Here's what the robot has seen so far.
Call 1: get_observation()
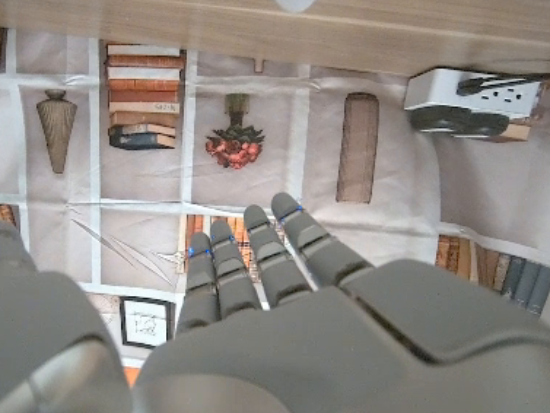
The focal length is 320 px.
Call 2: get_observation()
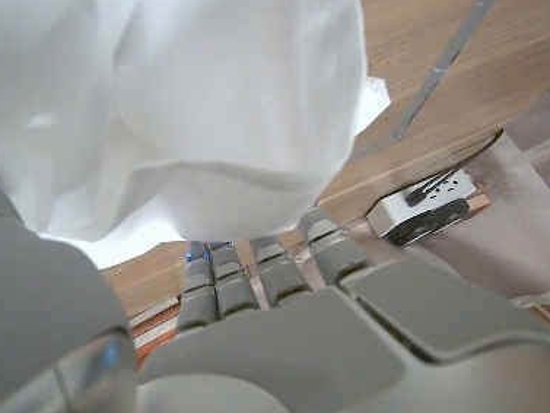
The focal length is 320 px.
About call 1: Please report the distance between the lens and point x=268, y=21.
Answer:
Roughly 408 mm from the viewpoint.
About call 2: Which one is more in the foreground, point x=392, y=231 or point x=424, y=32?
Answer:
Point x=424, y=32 sits closer.
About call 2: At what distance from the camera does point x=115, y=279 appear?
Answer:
357 mm or so.
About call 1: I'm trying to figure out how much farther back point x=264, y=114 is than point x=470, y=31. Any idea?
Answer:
138 mm more distance.
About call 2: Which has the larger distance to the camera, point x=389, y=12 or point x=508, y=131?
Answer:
Point x=508, y=131 is more distant.
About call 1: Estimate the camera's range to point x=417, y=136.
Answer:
Maybe 587 mm.
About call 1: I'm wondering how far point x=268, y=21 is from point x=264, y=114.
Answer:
Roughly 156 mm in a straight line.
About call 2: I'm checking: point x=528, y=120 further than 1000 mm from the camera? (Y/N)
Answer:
N
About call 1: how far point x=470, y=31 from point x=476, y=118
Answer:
Straight line: 165 mm.
